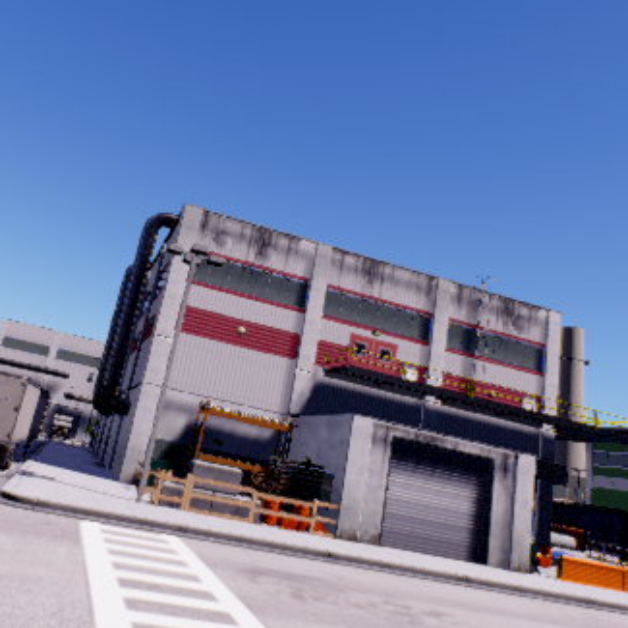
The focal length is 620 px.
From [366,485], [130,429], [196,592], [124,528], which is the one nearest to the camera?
[196,592]

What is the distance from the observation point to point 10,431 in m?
25.0

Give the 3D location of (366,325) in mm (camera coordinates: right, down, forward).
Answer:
(2798, 636, 36622)

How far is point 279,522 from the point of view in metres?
25.0

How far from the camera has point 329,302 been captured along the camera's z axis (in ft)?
119

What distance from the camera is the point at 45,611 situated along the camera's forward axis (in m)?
8.58

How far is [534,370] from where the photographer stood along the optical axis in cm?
4052

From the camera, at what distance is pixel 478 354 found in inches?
1545

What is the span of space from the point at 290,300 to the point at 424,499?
42.4 feet

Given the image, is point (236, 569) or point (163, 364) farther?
point (163, 364)

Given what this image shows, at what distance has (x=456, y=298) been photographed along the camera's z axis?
3933 centimetres

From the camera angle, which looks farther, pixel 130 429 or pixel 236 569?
pixel 130 429

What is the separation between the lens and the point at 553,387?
1598 inches

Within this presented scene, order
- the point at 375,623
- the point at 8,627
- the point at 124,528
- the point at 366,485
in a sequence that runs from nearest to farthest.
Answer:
the point at 8,627 → the point at 375,623 → the point at 124,528 → the point at 366,485

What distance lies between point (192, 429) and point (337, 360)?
27.6 feet

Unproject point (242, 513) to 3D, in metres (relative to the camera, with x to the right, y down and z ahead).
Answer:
(-2.91, 7.65, 24.33)

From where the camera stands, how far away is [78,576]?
35.9 feet

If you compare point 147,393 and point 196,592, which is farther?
point 147,393

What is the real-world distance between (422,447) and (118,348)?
1836 centimetres

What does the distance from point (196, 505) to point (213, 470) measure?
141 cm

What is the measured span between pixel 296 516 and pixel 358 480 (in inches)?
118

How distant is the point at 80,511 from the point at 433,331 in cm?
2489

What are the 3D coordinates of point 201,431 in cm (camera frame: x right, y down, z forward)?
(-559, 571, 3006)
